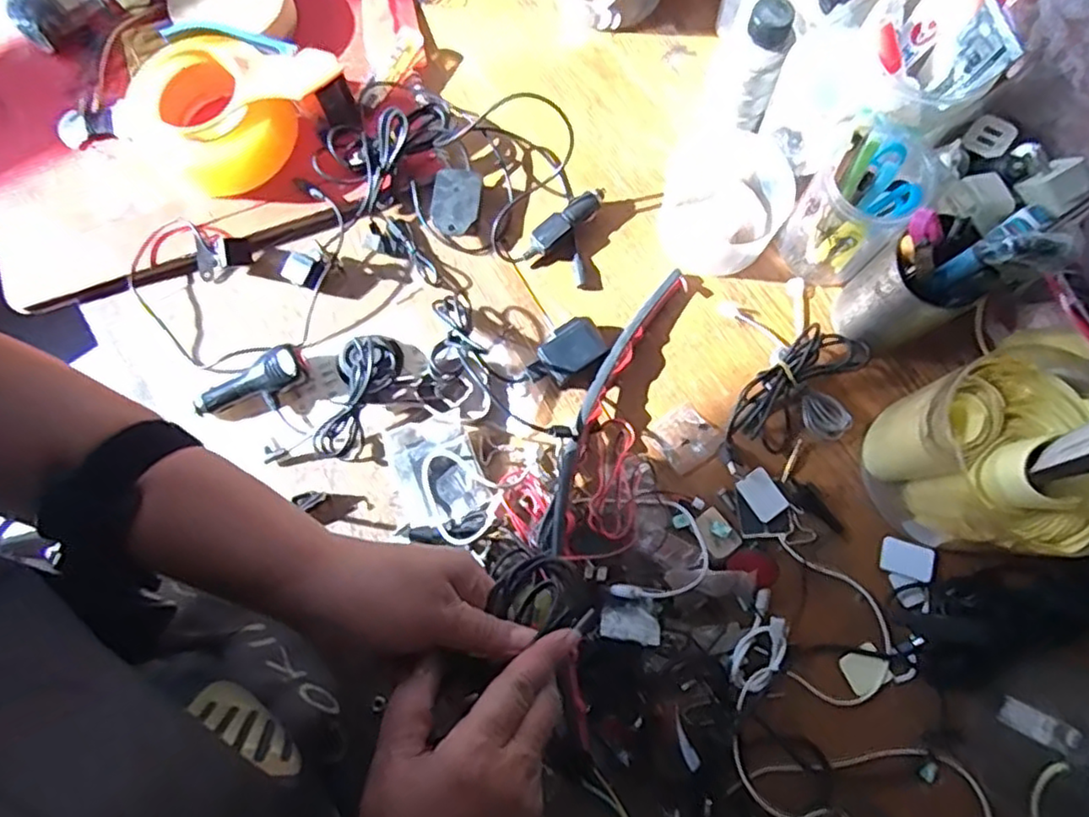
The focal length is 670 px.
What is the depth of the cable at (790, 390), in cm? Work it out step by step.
Edges: (728, 460), (855, 341)
Real size ≈ 13.5 cm
Size in pixels = √((855 − 728)² + (460 − 341)²) = 174 px
Depth = focal length × real size ÷ size in pixels = 670 × 13.5 ÷ 174 = 52.0 cm
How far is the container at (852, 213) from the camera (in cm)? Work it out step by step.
Edges: (789, 269), (920, 139)
Real size ≈ 13.8 cm
Size in pixels = √((920 − 789)² + (269 − 139)²) = 185 px
Depth = focal length × real size ÷ size in pixels = 670 × 13.8 ÷ 185 = 50.0 cm
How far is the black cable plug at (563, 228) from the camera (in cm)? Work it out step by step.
Edges: (525, 257), (600, 189)
Real size ≈ 8.5 cm
Size in pixels = √((600 − 525)² + (257 − 189)²) = 101 px
Depth = focal length × real size ÷ size in pixels = 670 × 8.5 ÷ 101 = 56.4 cm
